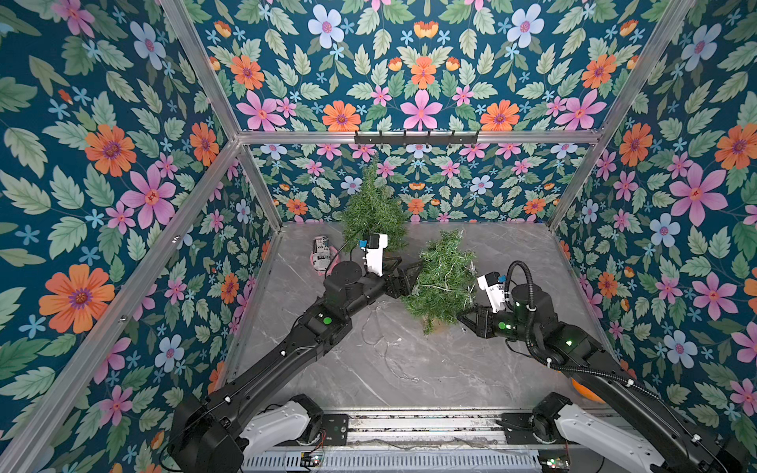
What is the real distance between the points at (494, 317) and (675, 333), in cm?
50.1
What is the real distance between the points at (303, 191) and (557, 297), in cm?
102.2
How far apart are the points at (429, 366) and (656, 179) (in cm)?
80.8
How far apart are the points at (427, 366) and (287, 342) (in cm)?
49.5
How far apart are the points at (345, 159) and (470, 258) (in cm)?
60.6
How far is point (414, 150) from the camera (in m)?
1.011
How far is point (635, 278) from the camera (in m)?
0.854
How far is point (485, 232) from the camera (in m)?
1.207
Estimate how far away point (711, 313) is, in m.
0.644
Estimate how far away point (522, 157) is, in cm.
103.2
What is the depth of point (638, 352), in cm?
83.6
